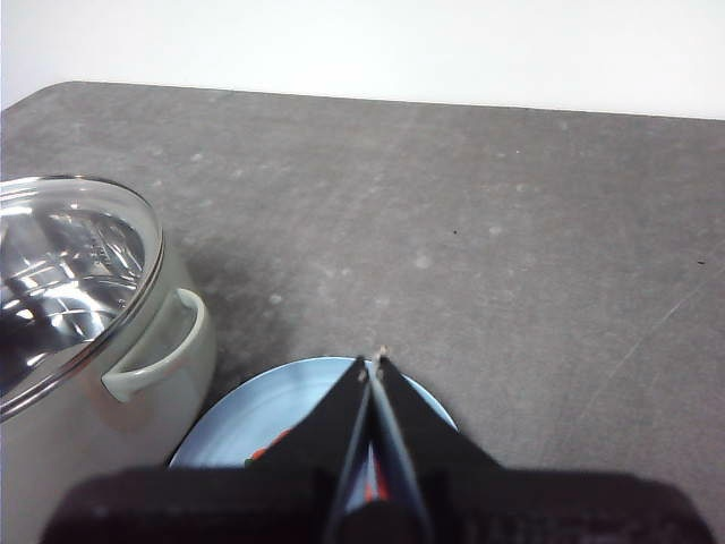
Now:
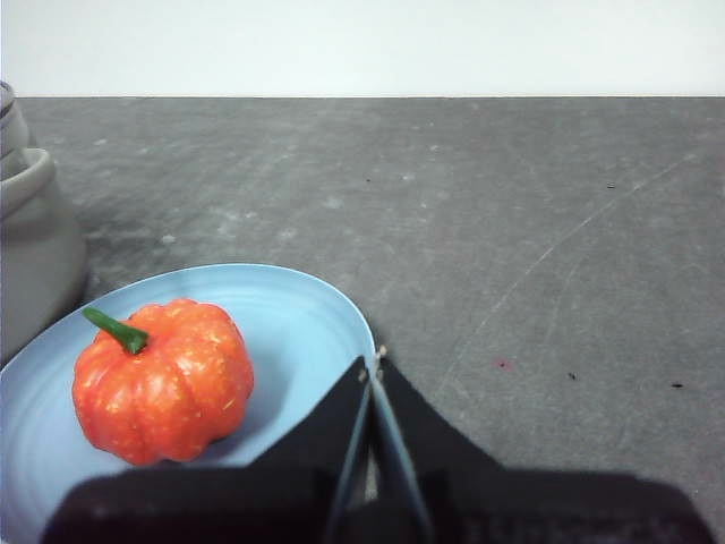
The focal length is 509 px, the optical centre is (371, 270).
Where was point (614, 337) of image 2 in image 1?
[689, 466]
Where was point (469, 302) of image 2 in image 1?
[555, 407]
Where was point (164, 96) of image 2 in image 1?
[247, 91]
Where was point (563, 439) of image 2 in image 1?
out of view
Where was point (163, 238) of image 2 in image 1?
[271, 297]
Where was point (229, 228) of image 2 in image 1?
[328, 288]
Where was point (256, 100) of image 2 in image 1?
[338, 102]
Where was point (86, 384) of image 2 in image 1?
hidden
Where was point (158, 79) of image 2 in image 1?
[241, 74]
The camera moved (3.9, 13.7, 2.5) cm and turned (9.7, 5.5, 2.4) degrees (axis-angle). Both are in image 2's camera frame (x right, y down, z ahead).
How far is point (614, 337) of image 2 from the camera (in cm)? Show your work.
Same point in image 1: (689, 466)
Lens distortion: small
Corrected for the turn = (689, 466) rotated by (-9.7, -5.5, -2.4) degrees = (656, 545)
Parallax in y = 545 - 337 = 208 px
Pixels from centre = 545 - 270 = 275 px
Depth = (focal length * move down - pixels from centre * move ahead) / parallax = (509 * 13.7 - 275 * 2.5) / 208 = (6973.3 - 687.5) / 208 = 6285.8 / 208 = 30.2 cm
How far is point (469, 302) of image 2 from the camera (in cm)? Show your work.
Same point in image 1: (555, 407)
Lens distortion: small
Corrected for the turn = (555, 407) rotated by (-9.7, -5.5, -2.4) degrees = (518, 492)
Parallax in y = 492 - 302 = 190 px
Pixels from centre = 492 - 270 = 222 px
Depth = (focal length * move down - pixels from centre * move ahead) / parallax = (509 * 13.7 - 222 * 2.5) / 190 = (6973.3 - 555) / 190 = 6418.3 / 190 = 33.8 cm
